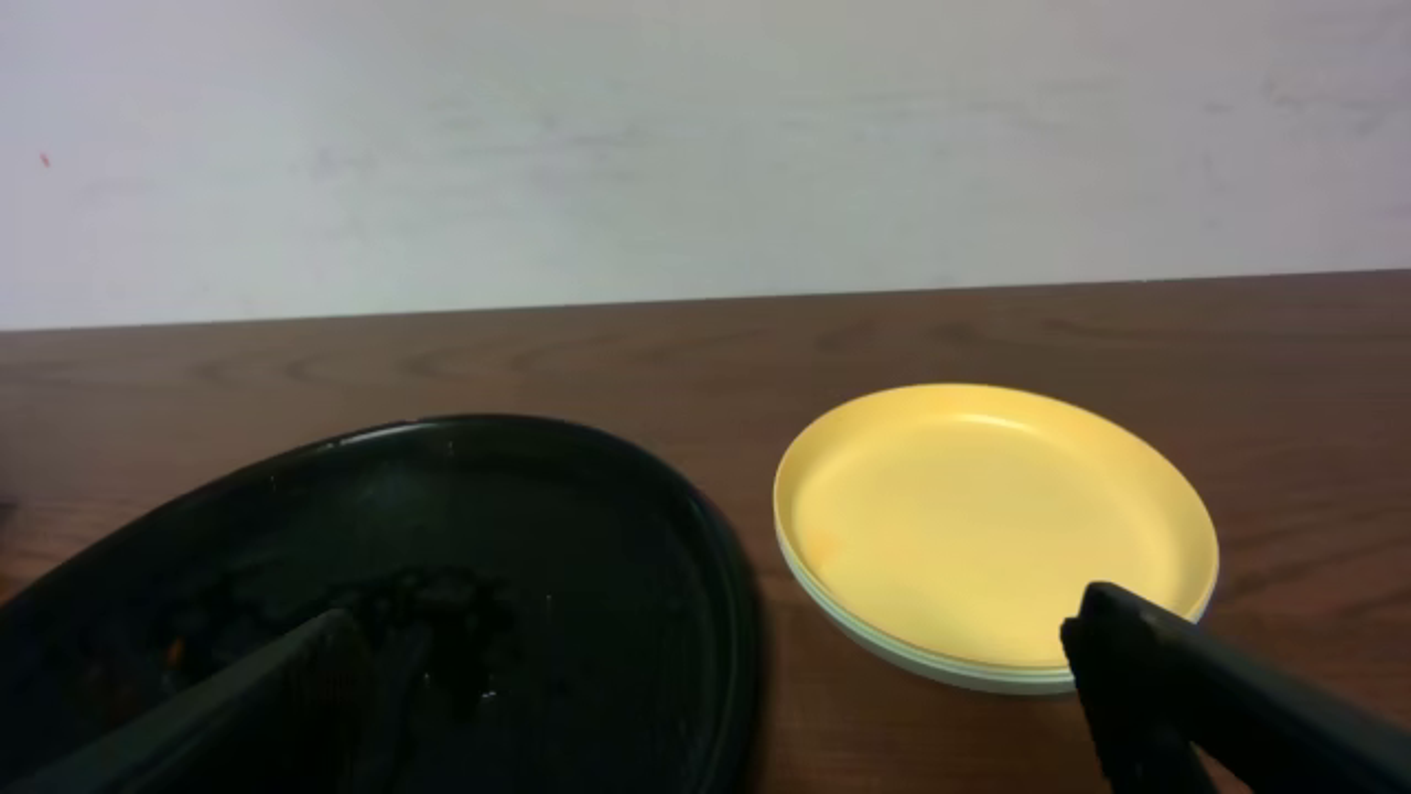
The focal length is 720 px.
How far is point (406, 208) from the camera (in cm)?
60.2
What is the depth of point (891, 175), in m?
0.55
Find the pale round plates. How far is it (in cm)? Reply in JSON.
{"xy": [995, 519], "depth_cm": 34.3}
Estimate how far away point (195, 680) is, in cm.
30.9
